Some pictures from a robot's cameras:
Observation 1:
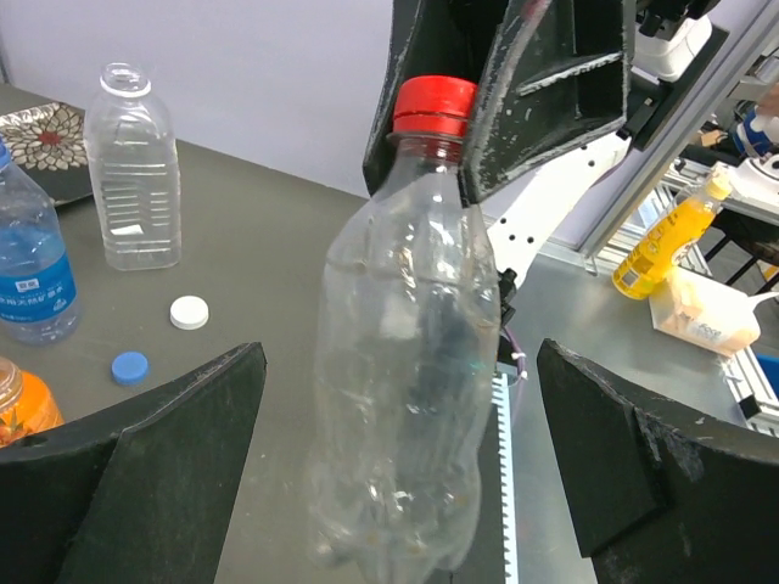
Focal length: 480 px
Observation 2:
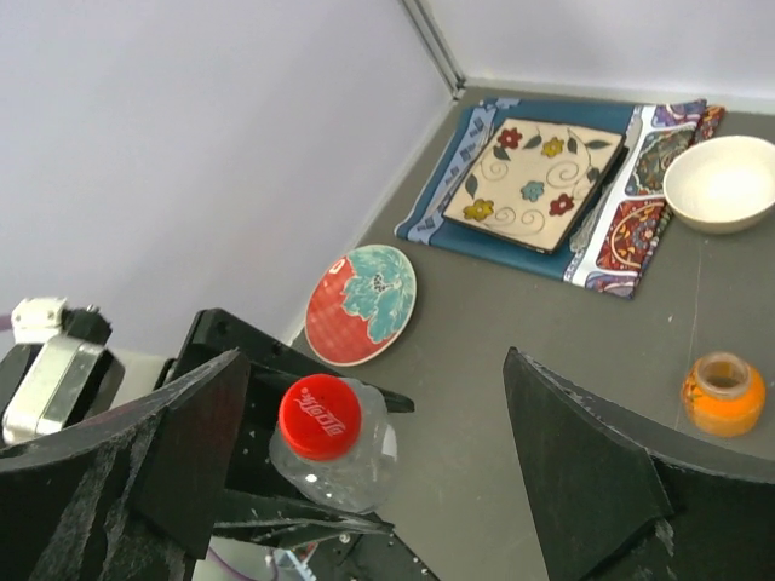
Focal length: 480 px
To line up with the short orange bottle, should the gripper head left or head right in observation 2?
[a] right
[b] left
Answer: [a] right
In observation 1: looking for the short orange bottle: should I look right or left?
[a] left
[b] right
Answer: [a] left
